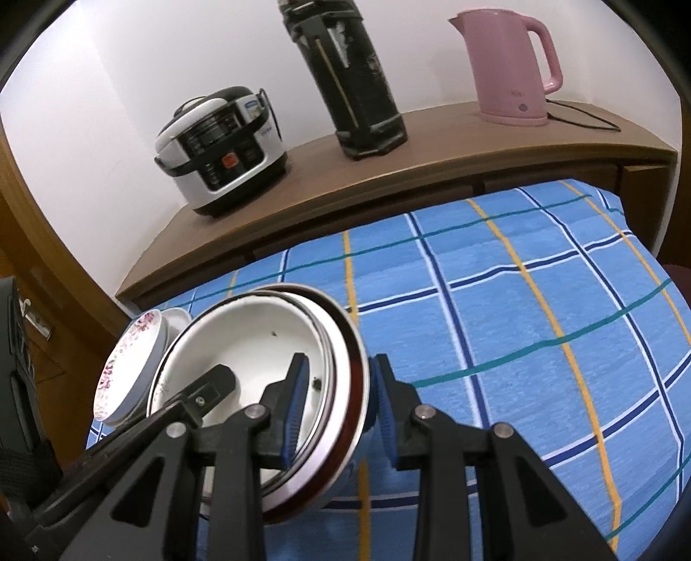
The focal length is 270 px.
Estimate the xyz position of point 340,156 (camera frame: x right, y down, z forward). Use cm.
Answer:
(0.5, -23.9, 41.1)

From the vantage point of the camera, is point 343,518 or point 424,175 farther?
point 424,175

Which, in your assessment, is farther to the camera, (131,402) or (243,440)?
(131,402)

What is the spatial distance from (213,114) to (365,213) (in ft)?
0.917

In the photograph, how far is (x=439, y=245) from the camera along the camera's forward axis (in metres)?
0.247

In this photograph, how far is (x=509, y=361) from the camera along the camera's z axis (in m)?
0.149

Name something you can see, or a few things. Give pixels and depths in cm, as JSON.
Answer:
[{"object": "floral plate", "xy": [130, 367], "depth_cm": 28.9}]

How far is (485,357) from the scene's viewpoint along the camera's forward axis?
0.159 meters

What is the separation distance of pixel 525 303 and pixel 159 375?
0.259 metres

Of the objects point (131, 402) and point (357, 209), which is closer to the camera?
point (131, 402)

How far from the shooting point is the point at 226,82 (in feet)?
1.541

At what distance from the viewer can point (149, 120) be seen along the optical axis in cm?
49.7

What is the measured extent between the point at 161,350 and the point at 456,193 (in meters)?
0.403

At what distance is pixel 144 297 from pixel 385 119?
0.562m

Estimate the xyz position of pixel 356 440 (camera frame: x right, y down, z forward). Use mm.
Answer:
(7, 48, 78)

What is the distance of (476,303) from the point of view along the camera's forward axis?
0.189 m

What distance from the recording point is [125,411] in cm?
19.3

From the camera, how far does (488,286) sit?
19.5 cm
